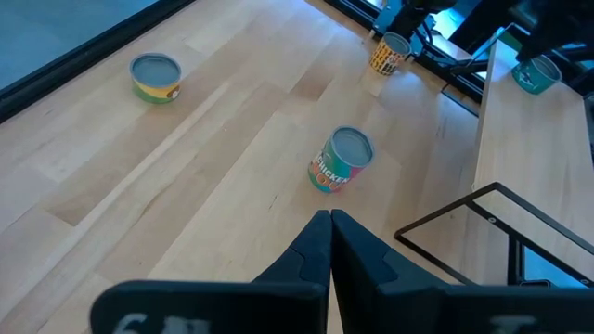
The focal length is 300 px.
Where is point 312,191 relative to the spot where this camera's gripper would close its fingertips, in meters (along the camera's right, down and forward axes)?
(0.008, 0.012, 0.334)

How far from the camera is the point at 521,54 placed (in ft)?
1.618

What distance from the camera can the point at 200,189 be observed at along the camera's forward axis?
38.7 centimetres

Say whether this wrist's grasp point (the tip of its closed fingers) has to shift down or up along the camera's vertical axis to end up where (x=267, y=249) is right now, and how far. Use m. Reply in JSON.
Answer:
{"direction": "down", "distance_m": 0.081}

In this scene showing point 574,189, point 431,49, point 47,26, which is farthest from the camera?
point 47,26

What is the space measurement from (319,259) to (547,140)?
1.777ft

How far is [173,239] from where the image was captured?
1.143ft

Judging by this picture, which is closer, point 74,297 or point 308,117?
point 74,297

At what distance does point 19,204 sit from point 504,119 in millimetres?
620

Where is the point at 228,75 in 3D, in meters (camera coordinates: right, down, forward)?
(-0.117, -0.156, 0.494)

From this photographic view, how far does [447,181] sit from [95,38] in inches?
24.18

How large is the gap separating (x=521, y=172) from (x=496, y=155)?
0.041 meters

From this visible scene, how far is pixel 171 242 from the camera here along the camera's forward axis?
34.6 centimetres

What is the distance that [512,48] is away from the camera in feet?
1.948

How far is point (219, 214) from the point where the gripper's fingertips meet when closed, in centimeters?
29.5

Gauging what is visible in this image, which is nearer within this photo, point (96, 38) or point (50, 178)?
point (50, 178)

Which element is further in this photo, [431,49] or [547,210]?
[431,49]

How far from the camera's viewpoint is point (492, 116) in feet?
1.419

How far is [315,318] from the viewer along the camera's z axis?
0.036 metres

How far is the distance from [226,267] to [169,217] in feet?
0.299

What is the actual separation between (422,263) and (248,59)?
1.443 ft

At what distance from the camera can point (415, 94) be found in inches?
25.44

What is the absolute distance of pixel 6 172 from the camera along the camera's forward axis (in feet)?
1.056

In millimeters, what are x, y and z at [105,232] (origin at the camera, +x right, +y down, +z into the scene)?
(-214, 68, 328)

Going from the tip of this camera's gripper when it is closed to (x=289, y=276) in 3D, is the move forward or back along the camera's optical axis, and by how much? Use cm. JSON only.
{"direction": "back", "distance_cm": 5.0}

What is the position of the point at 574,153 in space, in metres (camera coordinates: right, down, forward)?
(0.426, -0.026, 0.462)

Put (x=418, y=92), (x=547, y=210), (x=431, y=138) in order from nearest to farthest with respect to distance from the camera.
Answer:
(x=547, y=210)
(x=431, y=138)
(x=418, y=92)
